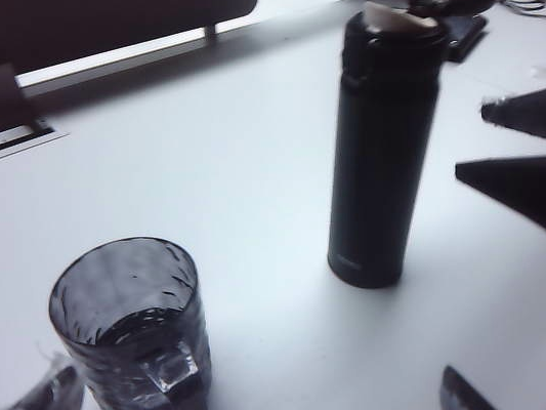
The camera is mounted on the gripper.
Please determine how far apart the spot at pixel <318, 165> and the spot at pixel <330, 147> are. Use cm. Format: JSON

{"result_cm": 4.0}

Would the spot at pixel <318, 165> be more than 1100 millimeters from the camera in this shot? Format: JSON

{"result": false}

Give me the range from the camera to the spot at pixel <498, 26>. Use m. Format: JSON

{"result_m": 0.842}

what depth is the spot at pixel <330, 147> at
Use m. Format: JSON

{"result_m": 0.541}

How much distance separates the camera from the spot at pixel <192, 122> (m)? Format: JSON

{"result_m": 0.593}

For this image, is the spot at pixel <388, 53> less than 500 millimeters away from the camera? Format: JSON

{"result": true}

